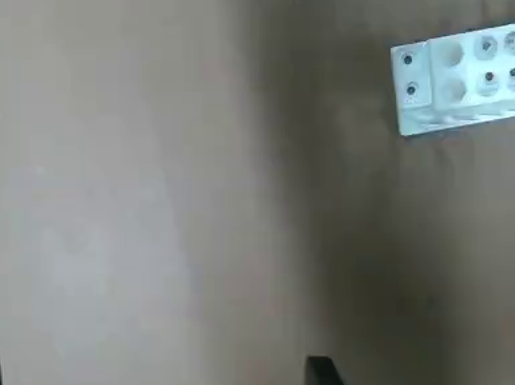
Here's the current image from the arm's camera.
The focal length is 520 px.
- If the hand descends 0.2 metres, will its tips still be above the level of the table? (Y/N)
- Y
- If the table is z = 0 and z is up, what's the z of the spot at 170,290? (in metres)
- 0.000 metres
